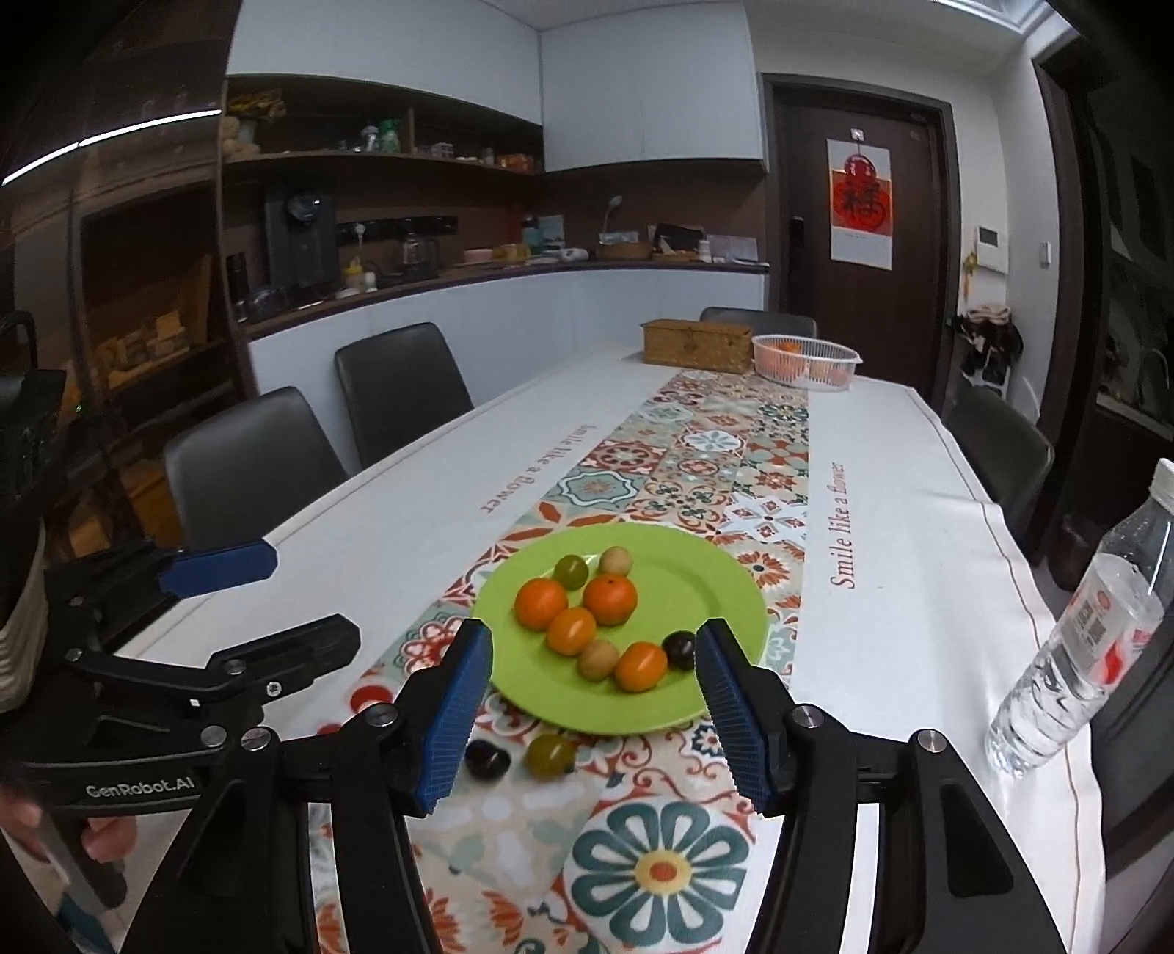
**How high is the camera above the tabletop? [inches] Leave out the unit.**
10.0

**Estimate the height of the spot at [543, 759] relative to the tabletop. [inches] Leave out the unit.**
0.8

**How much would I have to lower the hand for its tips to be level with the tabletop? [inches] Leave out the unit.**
6.1

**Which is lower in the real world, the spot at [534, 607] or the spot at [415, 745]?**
spot at [534, 607]

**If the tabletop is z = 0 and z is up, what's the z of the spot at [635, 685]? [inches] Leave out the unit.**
0.8

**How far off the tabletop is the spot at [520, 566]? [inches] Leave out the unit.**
0.7

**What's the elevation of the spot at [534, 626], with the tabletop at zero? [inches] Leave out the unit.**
0.7

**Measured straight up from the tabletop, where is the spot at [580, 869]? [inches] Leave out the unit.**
0.0

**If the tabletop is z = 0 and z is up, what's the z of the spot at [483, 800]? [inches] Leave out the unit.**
0.0

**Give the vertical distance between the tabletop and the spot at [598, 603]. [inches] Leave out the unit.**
1.1

